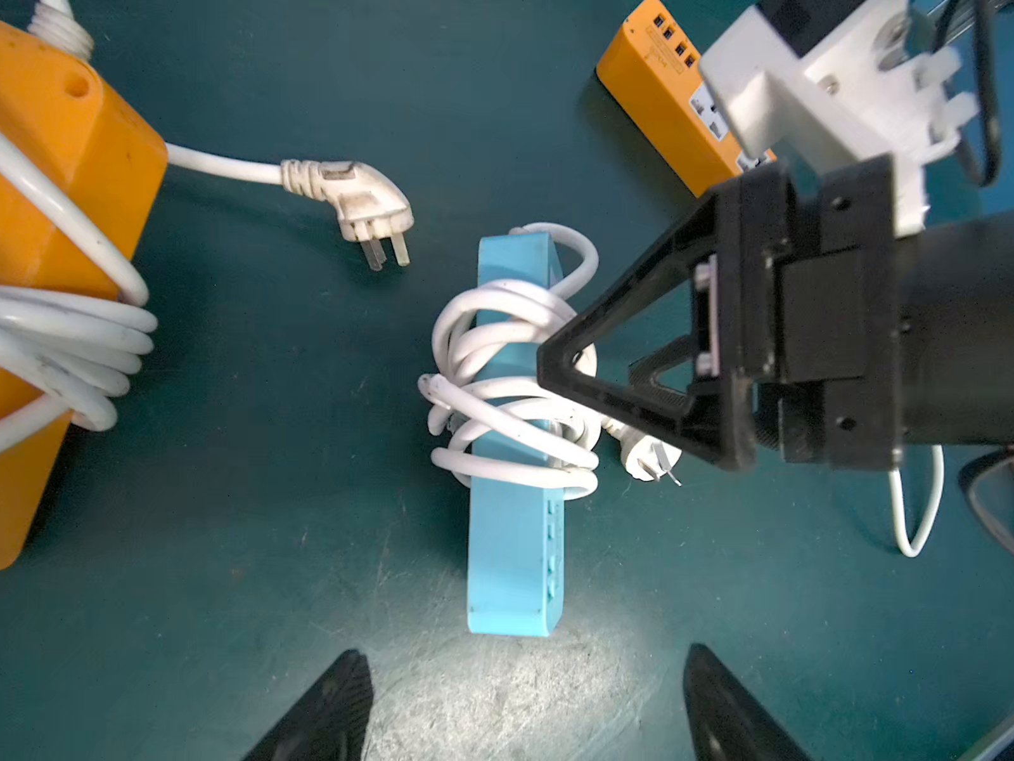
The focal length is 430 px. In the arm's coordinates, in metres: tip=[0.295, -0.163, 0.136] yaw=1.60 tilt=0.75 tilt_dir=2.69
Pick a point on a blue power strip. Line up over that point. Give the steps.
Blue power strip: at (516, 516)
Spot straight below the gripper: (423, 565)
Offset right in the image ≈ 0.019 m
Offset up in the image ≈ 0.025 m
Image right, in the arm's axes = (cos(yaw), sin(yaw)) = (cos(1.60), sin(1.60)) = (-0.029, 1.000)
Image up, in the arm's axes = (-sin(yaw), cos(yaw)) = (-1.000, -0.029)
Move = offset right · image right + offset up · image up = 0.019 · (-0.029, 1.000) + 0.025 · (-1.000, -0.029) = (-0.026, 0.018) m
Goal = tip + move = (0.295, -0.163) + (-0.026, 0.018) = (0.269, -0.145) m
Distance to move = √((-0.026)² + 0.018²) = 0.032 m
Lined up to begin with (within 0.02 m)? 0.032 ≥ 0.02, so no
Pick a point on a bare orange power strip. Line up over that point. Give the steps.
Bare orange power strip: at (39, 93)
Spot straight below the gripper: (423, 565)
Offset right in the image ≈ -0.125 m
Offset up in the image ≈ 0.140 m
Image right, in the arm's axes = (cos(yaw), sin(yaw)) = (cos(1.60), sin(1.60)) = (-0.029, 1.000)
Image up, in the arm's axes = (-sin(yaw), cos(yaw)) = (-1.000, -0.029)
Move = offset right · image right + offset up · image up = -0.125 · (-0.029, 1.000) + 0.140 · (-1.000, -0.029) = (-0.136, -0.129) m
Goal = tip + move = (0.295, -0.163) + (-0.136, -0.129) = (0.159, -0.292) m
Distance to move = √((-0.136)² + (-0.129)²) = 0.187 m
Lined up to begin with (within 0.02 m)? 0.187 ≥ 0.02, so no
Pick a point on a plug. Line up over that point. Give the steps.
Plug: at (369, 201)
Spot straight below the gripper: (423, 565)
Offset right in the image ≈ -0.036 m
Offset up in the image ≈ 0.152 m
Image right, in the arm's axes = (cos(yaw), sin(yaw)) = (cos(1.60), sin(1.60)) = (-0.029, 1.000)
Image up, in the arm's axes = (-sin(yaw), cos(yaw)) = (-1.000, -0.029)
Move = offset right · image right + offset up · image up = -0.036 · (-0.029, 1.000) + 0.152 · (-1.000, -0.029) = (-0.151, -0.040) m
Goal = tip + move = (0.295, -0.163) + (-0.151, -0.040) = (0.144, -0.203) m
Distance to move = √((-0.151)² + (-0.040)²) = 0.156 m
Lined up to begin with (within 0.02 m)? 0.156 ≥ 0.02, so no
